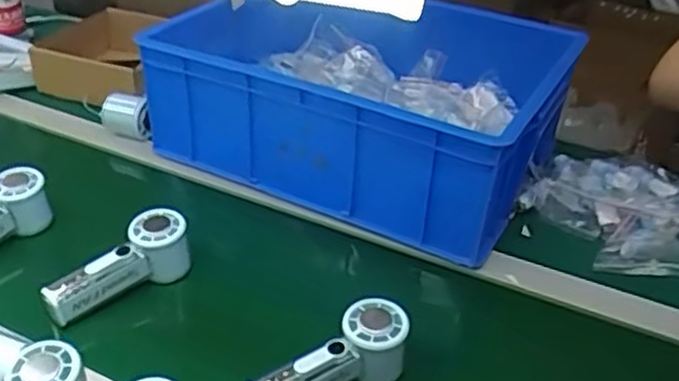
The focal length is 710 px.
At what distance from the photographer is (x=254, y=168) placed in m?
0.864

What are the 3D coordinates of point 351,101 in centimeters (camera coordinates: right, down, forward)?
(1.3, -9.1, 72.6)

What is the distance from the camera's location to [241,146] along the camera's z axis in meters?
0.854

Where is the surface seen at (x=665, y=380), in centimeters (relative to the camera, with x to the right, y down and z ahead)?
(32.6, 19.0, 72.0)

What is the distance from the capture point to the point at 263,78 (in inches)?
30.40

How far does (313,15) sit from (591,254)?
0.470 meters

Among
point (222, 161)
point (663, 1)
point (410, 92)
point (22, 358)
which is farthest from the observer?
point (663, 1)

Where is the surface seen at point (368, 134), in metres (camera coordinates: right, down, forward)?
(0.030, -0.059, 0.750)

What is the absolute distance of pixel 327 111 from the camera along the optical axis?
2.477ft

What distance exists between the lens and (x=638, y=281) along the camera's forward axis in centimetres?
73.9

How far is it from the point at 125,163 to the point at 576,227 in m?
0.575

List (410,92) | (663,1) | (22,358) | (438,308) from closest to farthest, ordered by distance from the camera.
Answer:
(22,358), (438,308), (410,92), (663,1)

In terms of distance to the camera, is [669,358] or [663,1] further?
[663,1]

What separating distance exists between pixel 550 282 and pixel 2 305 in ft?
2.011

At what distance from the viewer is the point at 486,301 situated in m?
0.766

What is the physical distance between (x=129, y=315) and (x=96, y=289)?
0.216 ft

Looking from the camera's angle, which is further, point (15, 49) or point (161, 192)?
point (15, 49)

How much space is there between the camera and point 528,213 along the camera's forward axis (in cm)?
84.9

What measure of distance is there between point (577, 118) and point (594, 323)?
1580 millimetres

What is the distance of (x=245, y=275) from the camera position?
912 millimetres

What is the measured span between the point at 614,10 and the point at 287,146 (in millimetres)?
1752

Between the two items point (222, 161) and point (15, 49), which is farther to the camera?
point (15, 49)

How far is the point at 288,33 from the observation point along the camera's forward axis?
102.1 cm
